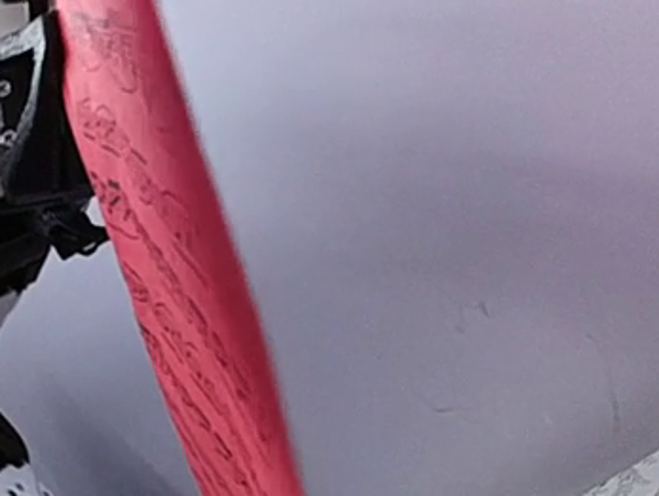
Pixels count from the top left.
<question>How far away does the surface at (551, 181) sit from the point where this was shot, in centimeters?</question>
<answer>62.0 centimeters</answer>
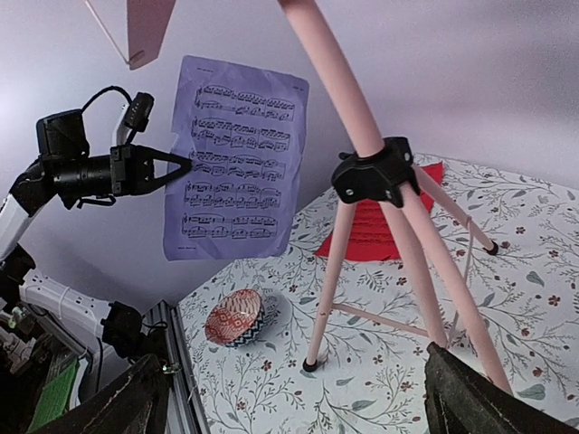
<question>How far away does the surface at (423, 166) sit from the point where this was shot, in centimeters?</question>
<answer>66.3 centimeters</answer>
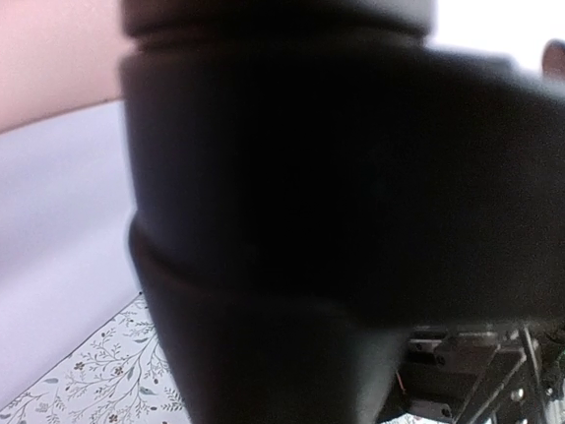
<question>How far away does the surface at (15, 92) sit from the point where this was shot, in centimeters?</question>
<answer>32.7 centimeters</answer>
